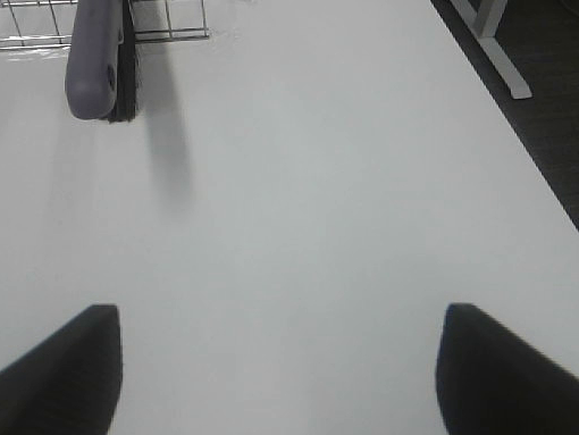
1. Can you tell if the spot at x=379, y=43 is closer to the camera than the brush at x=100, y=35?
nope
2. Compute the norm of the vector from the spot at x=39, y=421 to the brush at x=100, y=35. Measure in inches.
Approximately 13 inches.
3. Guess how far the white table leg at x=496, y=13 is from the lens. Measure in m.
Approximately 1.70 metres.
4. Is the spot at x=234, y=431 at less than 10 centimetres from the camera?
nope
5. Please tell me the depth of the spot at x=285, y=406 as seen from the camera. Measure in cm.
Roughly 35 centimetres.
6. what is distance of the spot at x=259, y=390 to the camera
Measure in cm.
Estimated at 35 centimetres.
